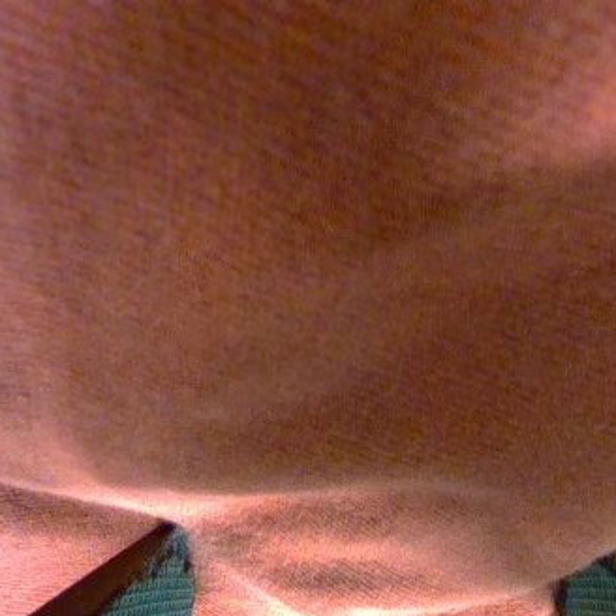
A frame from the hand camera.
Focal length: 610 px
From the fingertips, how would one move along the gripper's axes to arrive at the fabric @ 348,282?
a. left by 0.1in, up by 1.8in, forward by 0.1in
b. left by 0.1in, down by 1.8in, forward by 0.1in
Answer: a.
